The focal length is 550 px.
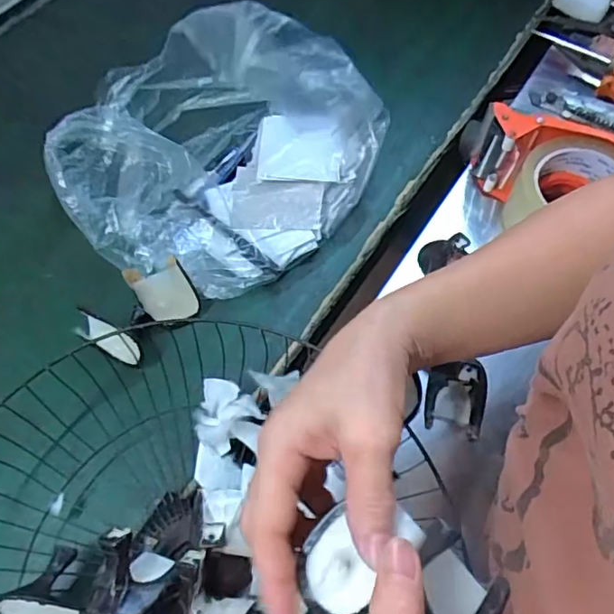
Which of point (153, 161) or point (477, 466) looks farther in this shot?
point (153, 161)

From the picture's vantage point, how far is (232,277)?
514 mm

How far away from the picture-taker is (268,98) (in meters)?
0.571

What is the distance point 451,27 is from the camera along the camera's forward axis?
0.821 metres

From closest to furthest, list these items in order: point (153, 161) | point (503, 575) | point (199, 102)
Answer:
1. point (503, 575)
2. point (153, 161)
3. point (199, 102)

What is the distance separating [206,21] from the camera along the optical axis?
471 millimetres

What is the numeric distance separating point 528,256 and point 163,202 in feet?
1.136

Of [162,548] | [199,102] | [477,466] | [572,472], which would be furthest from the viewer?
[199,102]

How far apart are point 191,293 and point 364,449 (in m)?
0.280

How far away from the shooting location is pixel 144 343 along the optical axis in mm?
477

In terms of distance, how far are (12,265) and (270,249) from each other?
9.17 inches

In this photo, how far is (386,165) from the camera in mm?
582

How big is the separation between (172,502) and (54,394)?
123mm

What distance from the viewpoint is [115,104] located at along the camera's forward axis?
53.1 cm

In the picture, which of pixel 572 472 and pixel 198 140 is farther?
pixel 198 140

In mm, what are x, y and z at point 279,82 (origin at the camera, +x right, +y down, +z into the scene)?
(-27, -221, 541)

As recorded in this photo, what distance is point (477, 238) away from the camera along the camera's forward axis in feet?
1.850

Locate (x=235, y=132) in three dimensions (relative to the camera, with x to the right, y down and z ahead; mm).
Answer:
(-81, -198, 626)

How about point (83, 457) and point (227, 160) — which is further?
point (227, 160)

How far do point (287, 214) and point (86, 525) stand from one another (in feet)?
1.029

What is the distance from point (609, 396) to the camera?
0.620 ft

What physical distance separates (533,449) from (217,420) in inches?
8.94

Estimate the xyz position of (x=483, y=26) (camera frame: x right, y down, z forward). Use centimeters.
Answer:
(27.4, -43.6, 84.4)
